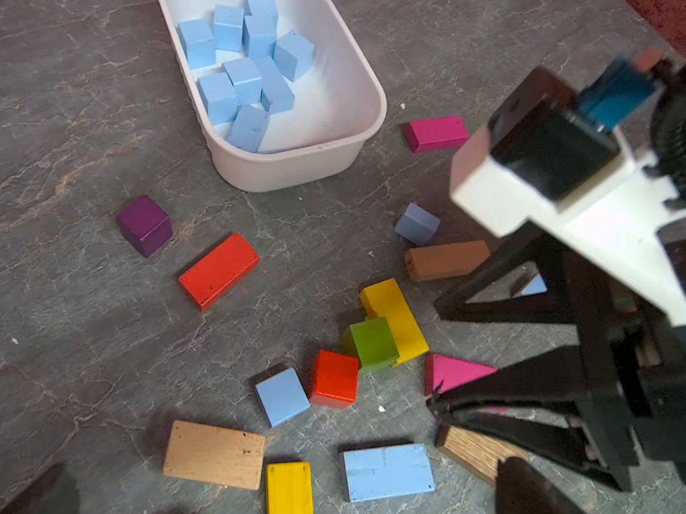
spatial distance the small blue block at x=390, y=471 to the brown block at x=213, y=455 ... 12.0 cm
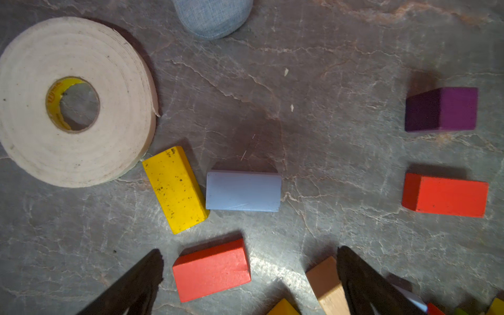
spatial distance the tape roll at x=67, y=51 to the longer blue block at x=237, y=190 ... 16.6 cm
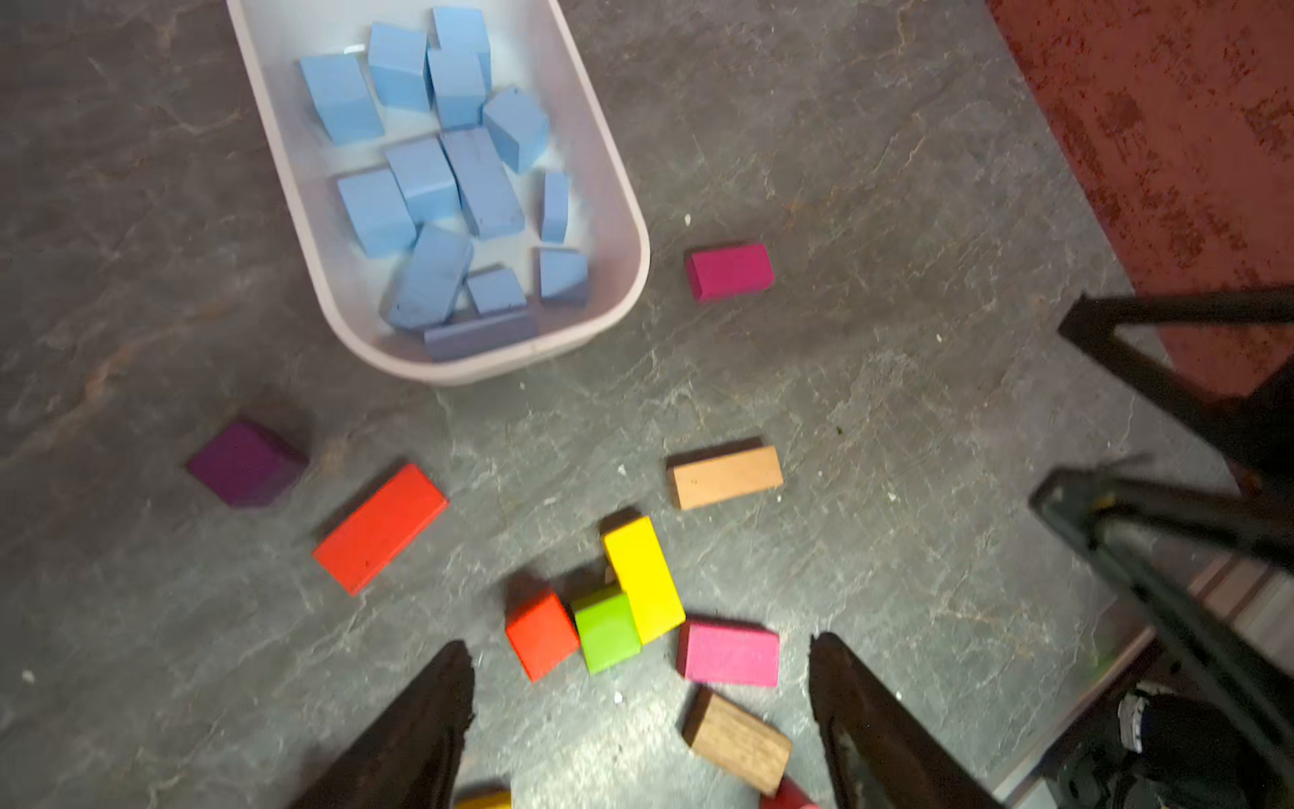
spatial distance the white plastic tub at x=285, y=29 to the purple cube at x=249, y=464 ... 22.3 cm
